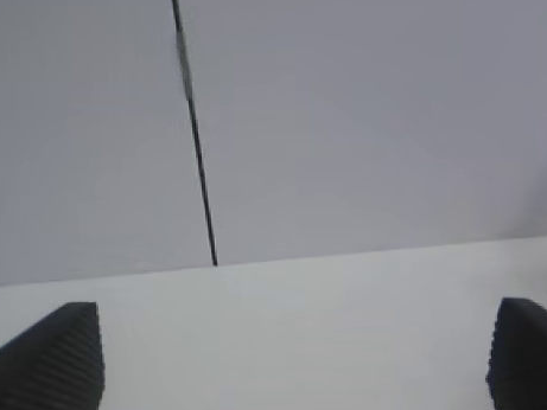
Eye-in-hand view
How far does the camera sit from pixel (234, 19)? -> 38.9 cm, roughly.
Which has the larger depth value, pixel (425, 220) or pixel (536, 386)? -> Pixel (425, 220).
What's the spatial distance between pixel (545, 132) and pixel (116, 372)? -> Best guess: 35.7 cm.
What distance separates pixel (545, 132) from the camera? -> That's 46.0 cm.
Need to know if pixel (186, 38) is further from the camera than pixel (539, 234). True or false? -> false
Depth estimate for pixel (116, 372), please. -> Maybe 42.0 cm.
